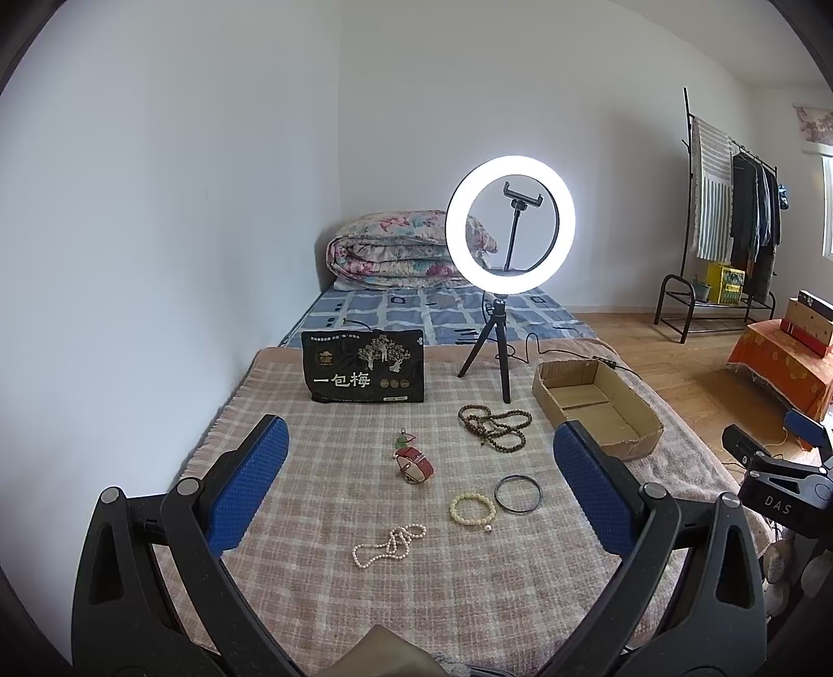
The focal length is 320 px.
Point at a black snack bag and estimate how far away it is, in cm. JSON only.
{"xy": [377, 365], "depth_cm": 61.1}
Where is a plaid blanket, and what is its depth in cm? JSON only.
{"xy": [499, 598], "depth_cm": 25.9}
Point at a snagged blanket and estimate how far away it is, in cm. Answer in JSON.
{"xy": [383, 250], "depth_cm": 135.5}
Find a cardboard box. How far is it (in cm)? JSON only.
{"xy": [585, 391], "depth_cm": 62.0}
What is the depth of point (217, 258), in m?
0.58
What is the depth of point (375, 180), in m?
1.68
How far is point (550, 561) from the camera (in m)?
0.29
